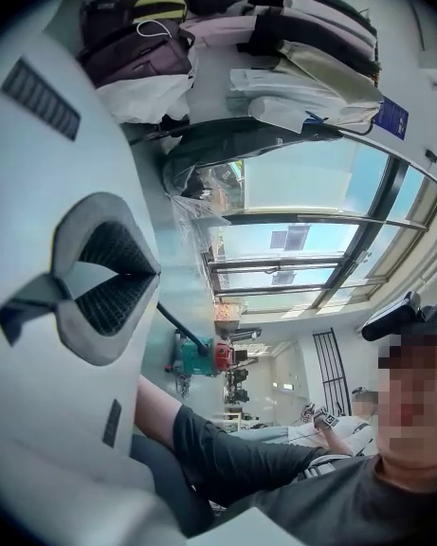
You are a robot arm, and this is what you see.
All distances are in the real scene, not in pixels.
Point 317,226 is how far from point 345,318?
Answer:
Approximately 3.69 m.
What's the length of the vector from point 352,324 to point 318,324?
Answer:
Approximately 1.89 m.
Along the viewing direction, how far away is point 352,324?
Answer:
Approximately 3.75 m.
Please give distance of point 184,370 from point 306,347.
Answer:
Approximately 4.50 m.
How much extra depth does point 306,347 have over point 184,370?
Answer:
Approximately 2.83 m.
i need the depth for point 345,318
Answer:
Approximately 3.35 m.
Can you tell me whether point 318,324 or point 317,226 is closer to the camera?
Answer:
Point 317,226.
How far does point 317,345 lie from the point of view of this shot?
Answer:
Approximately 3.82 m.
